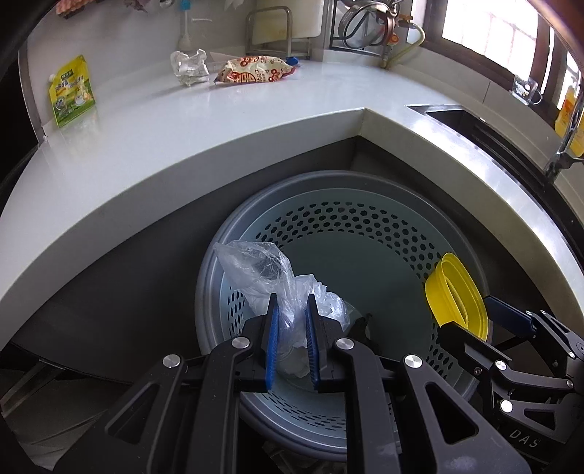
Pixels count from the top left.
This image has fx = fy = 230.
Question: Compute the depth of the surface at <455, 189> in camera coordinates.
Answer: around 17.4cm

Question: How far does the surface at <105, 249> lie from the point of view of this shot?
Answer: around 11.9cm

Question: quick check: the surface at <417, 318> or the surface at <471, 205> closer to cam?
Answer: the surface at <471, 205>

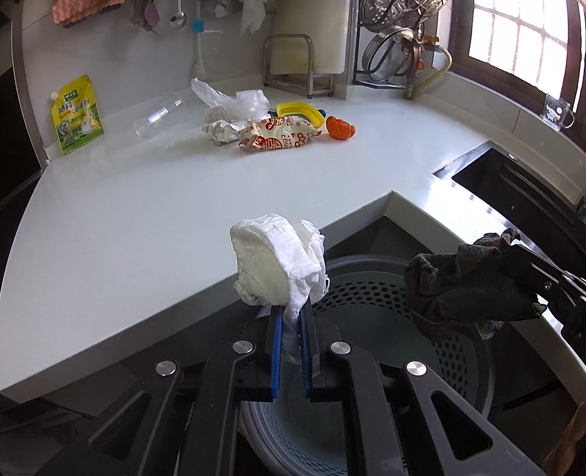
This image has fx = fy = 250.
Question: Compute the depth of the surface at <132, 115> in camera coordinates.
Answer: around 47.7cm

Question: How far does the surface at <93, 289> lie from the point of view of this shot?
Answer: around 15.5cm

Question: quick check: the surface at <187, 379> or the surface at <307, 207> closer to cam?
Answer: the surface at <187, 379>

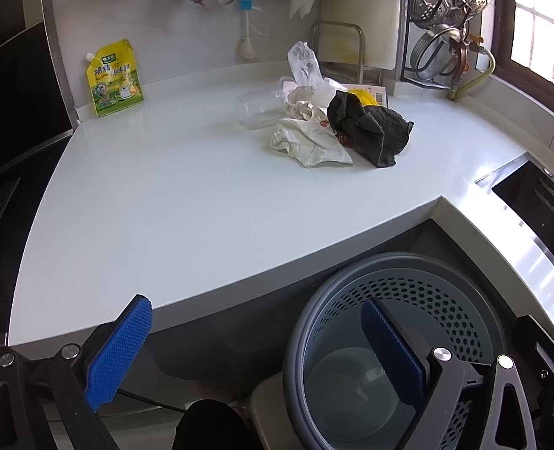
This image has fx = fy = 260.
Question: Compute the depth of the surface at <349, 135> in camera coordinates.
Answer: around 31.3cm

Question: How far does the surface at <153, 298> lie from the point of view of this shot?
Answer: around 17.5cm

Question: quick check: the surface at <427, 407> or the surface at <217, 94> closer to cam?
Answer: the surface at <427, 407>

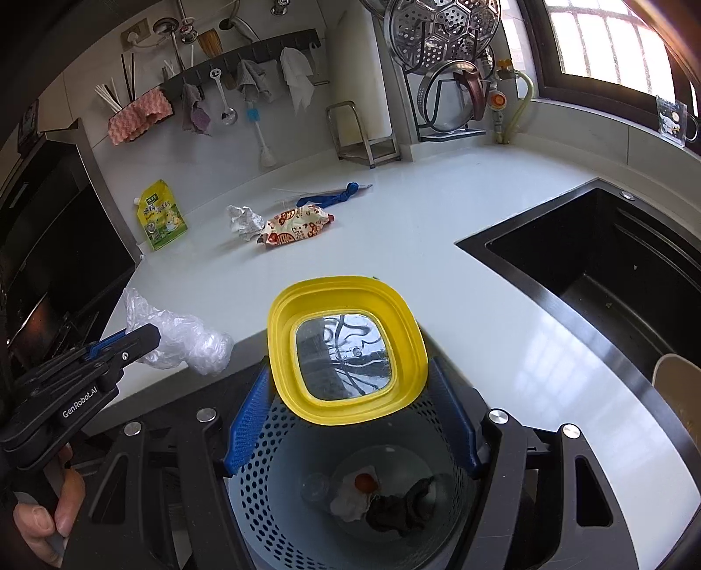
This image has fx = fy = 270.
Question: Compute the depth of the surface at <189, 303> in camera coordinates.
Answer: around 32.8cm

Question: How far does the surface at <470, 443> lie from the point of view of this shot?
Answer: around 6.6cm

Question: quick check: the surface at <386, 434> or the surface at <460, 245> closer to cam?
Answer: the surface at <460, 245>

